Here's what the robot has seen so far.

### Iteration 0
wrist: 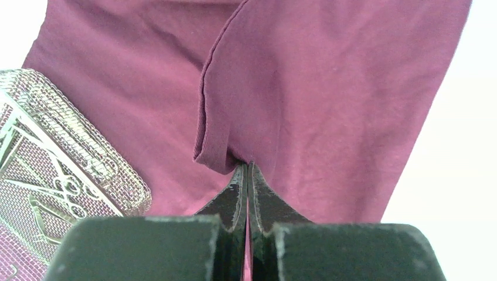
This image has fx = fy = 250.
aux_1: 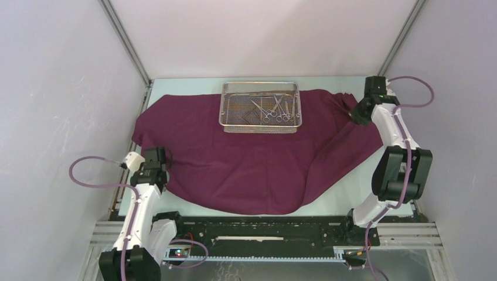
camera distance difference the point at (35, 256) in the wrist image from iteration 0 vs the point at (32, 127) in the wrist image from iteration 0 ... 17.4 cm

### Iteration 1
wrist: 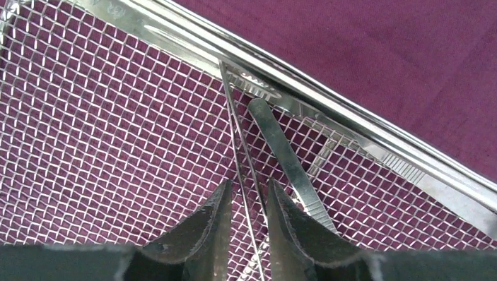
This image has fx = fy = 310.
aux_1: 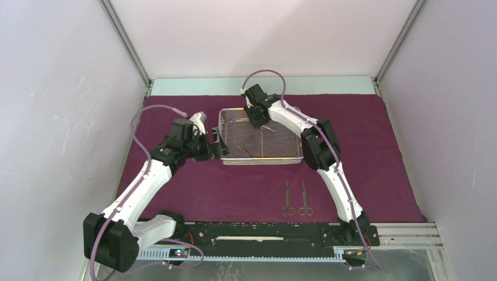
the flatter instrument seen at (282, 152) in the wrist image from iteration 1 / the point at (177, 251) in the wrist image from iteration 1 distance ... 8.5 cm
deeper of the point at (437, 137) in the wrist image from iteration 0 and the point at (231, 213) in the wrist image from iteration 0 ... the point at (437, 137) in the wrist image from iteration 0
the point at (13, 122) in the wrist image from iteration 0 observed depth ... 35.5 cm
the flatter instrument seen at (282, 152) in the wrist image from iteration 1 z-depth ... 14.4 cm
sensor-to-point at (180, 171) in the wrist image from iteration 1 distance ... 15.3 cm
